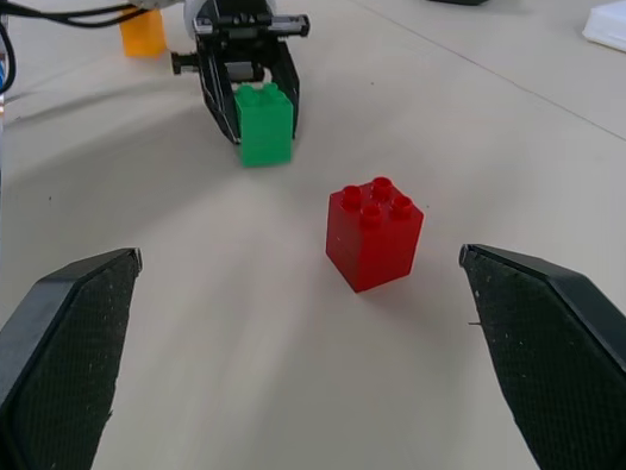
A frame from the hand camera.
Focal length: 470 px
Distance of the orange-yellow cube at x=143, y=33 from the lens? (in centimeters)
Somewhere near 41.1 centimeters.
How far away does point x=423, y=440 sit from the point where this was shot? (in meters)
Roughly 0.165 meters from the viewpoint.
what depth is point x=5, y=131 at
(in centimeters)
Maybe 31.5 centimeters.
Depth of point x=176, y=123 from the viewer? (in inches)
Roughly 13.0 inches from the viewpoint.
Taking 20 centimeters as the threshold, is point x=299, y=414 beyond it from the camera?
No
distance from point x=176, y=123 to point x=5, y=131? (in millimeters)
Roughly 122 millimeters in a straight line.
